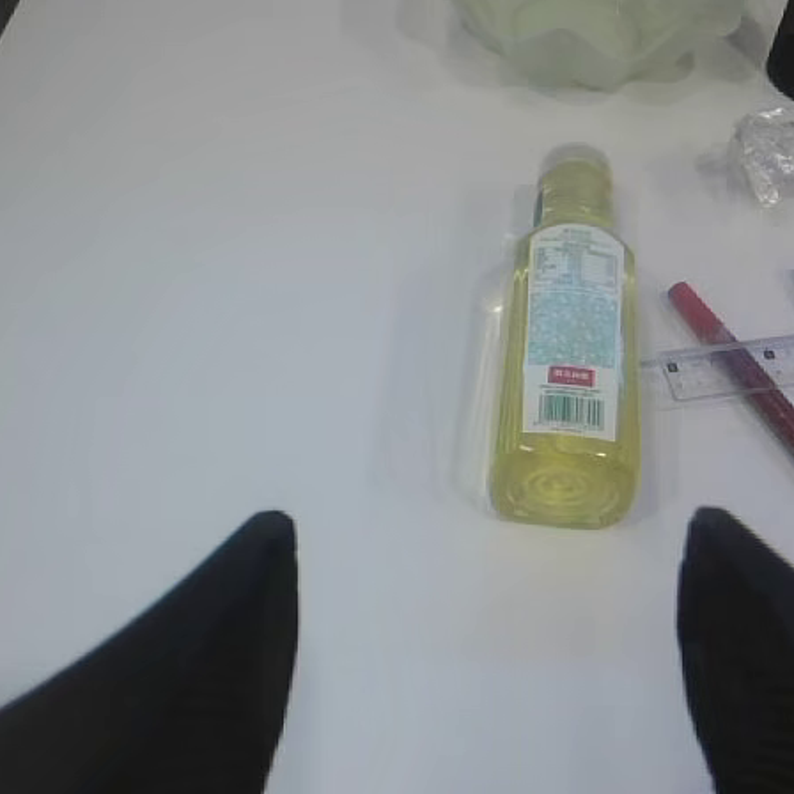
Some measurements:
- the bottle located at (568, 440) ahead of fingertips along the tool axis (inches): 8.0
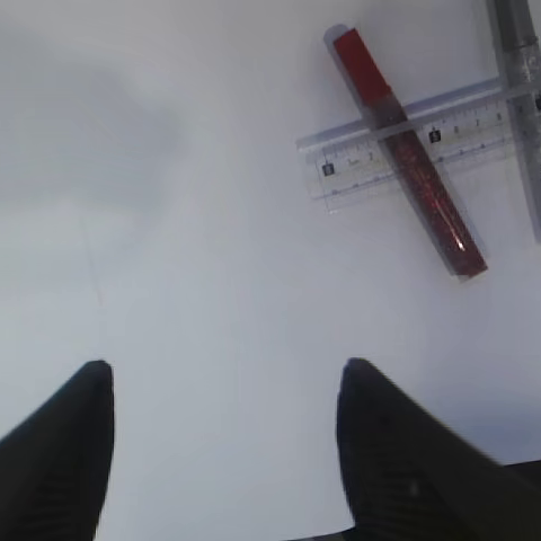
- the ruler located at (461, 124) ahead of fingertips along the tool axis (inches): 6.2
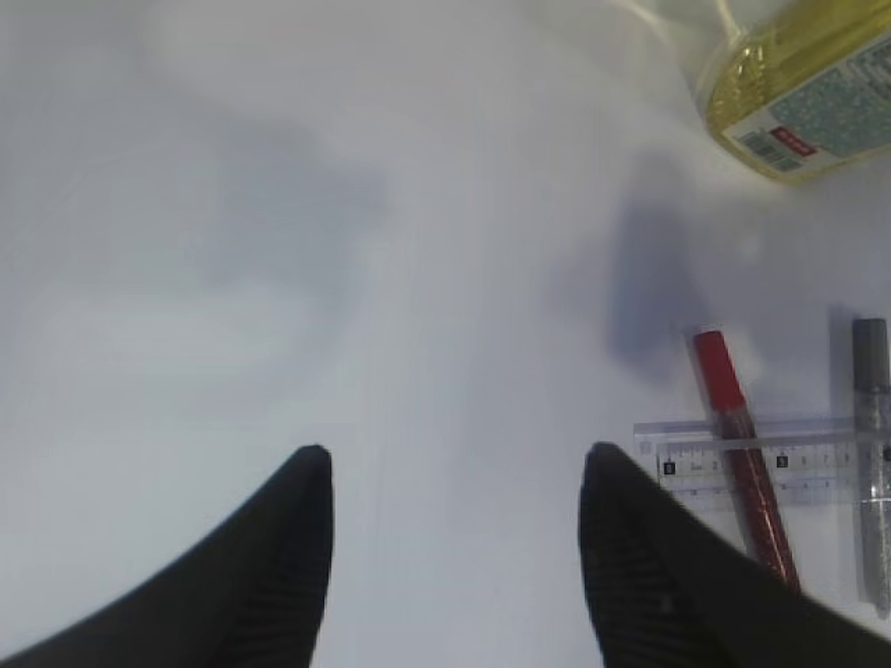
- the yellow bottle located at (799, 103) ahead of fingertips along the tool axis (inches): 6.3
